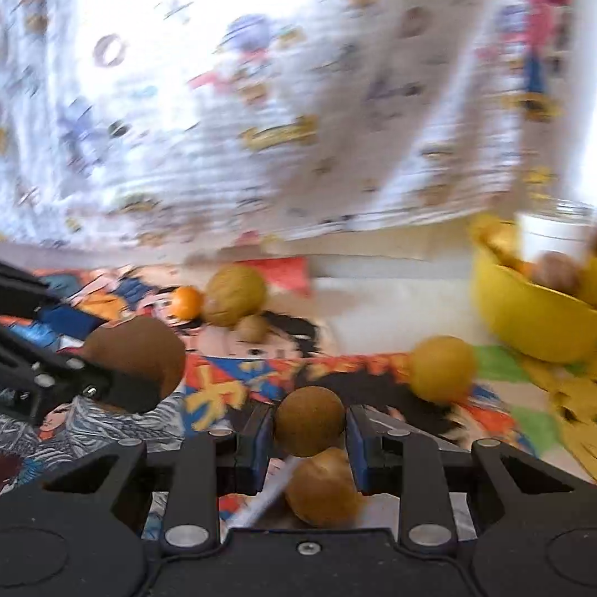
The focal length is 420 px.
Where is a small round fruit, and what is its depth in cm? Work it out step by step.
Position in the image: (441, 363)
Opposite edges: (443, 335), (443, 404)
Size in the image = 404 - 335 = 69 px
Real size ≈ 5.6 cm
Depth = focal length × real size / size in the image = 420 × 5.6 / 69 = 34.1 cm
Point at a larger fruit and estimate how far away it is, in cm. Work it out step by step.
Position in the image: (235, 291)
Opposite edges: (231, 326), (240, 264)
Size in the image = √((240 - 231)² + (326 - 264)²) = 63 px
Real size ≈ 5.8 cm
Depth = focal length × real size / size in the image = 420 × 5.8 / 63 = 38.7 cm
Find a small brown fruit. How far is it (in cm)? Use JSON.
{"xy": [321, 493], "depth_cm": 21.6}
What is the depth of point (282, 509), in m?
0.23
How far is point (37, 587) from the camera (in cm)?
3.7
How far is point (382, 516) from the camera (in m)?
0.24
